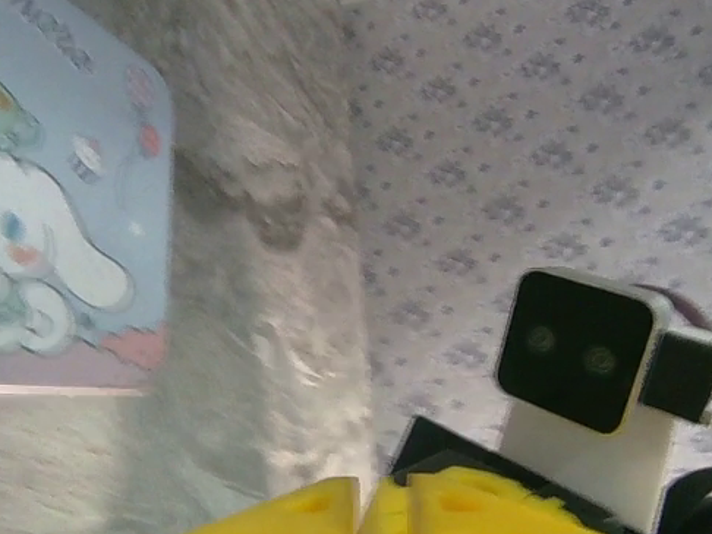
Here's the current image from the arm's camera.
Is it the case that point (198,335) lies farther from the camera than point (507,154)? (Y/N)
N
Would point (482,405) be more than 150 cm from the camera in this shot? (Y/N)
N
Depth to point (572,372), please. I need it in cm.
15.7 cm
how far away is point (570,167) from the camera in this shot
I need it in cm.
64.8 cm
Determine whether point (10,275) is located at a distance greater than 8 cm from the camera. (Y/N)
Y
